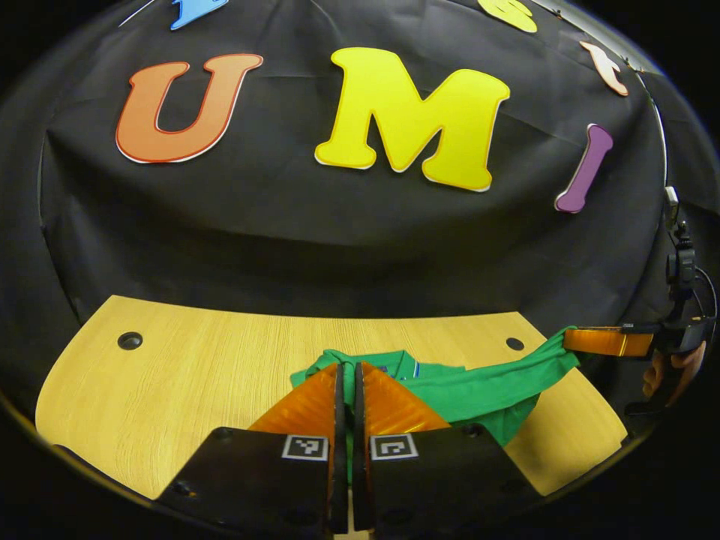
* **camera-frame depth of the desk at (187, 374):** 11.0 in
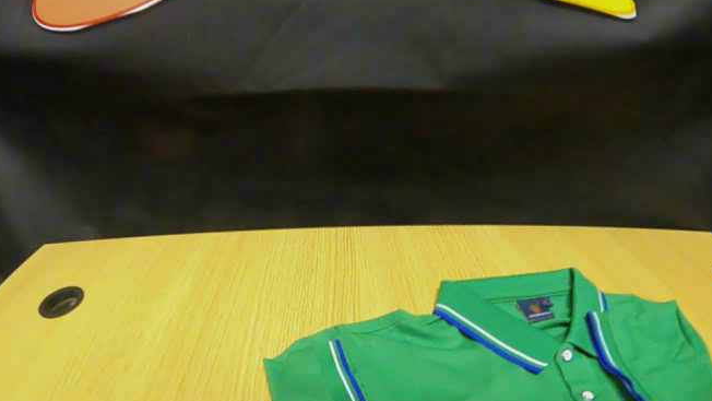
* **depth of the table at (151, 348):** 8.2 in
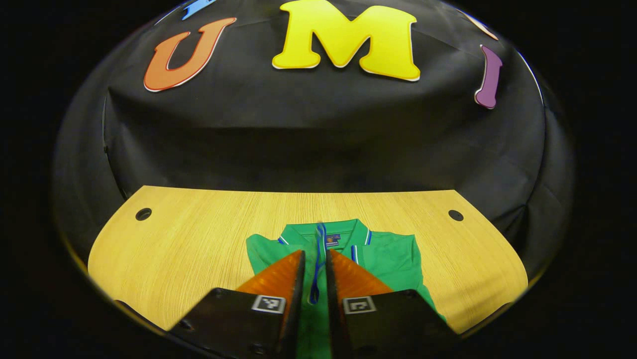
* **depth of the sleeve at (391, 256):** 8.0 in
